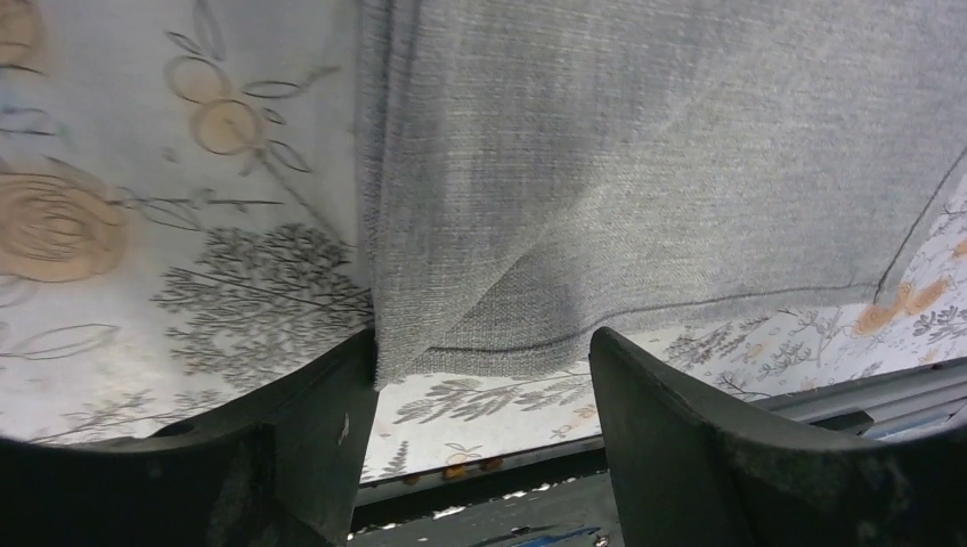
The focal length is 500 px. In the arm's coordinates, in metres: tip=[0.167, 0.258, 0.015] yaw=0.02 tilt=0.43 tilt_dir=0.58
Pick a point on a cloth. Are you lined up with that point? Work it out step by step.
Cloth: at (649, 164)
Going straight down, the gripper lands at: (471, 313)
Error right in the picture ≈ 0.059 m
Error up in the picture ≈ 0.042 m
Picture right, in the arm's axes = (cos(yaw), sin(yaw)) = (cos(0.02), sin(0.02)) = (1.000, 0.020)
Picture up, in the arm's axes = (-sin(yaw), cos(yaw)) = (-0.020, 1.000)
Move = error right × picture right + error up × picture up = 0.059 × (1.000, 0.020) + 0.042 × (-0.020, 1.000) = (0.058, 0.043) m
Goal = tip + move = (0.167, 0.258) + (0.058, 0.043) = (0.225, 0.301) m
Length of the move = √(0.058² + 0.043²) = 0.072 m
Lined up (within 0.02 m)? 0.072 ≥ 0.02, so no
